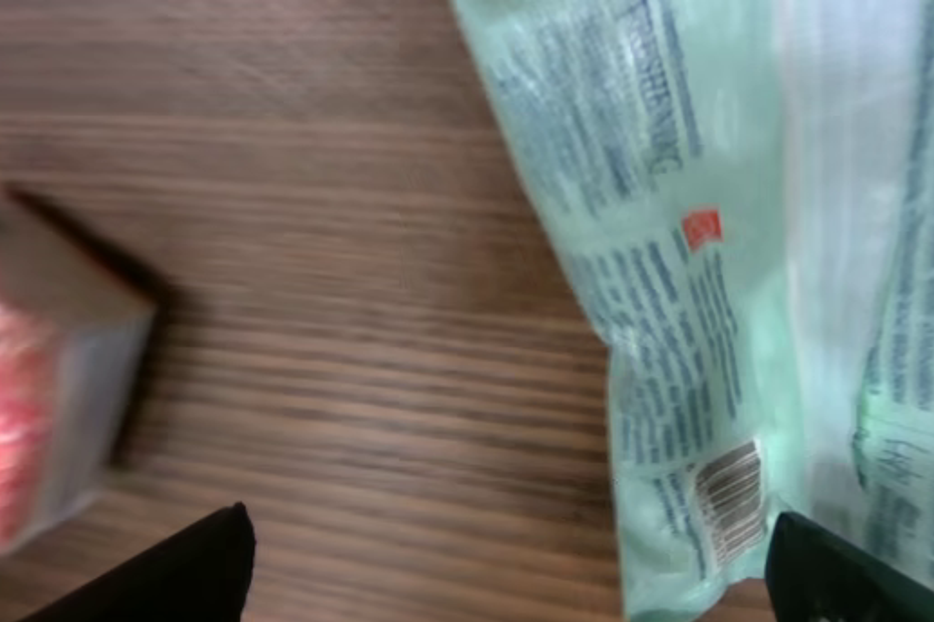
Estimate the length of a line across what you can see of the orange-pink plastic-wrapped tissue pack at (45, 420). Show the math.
Physical size ≈ 7.6 cm
Edge pixels: (45, 225), (45, 528)
Size in pixels = 528 − 225 = 303 px
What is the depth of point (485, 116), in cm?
10.6
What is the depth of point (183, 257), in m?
0.134
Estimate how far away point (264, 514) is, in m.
0.159
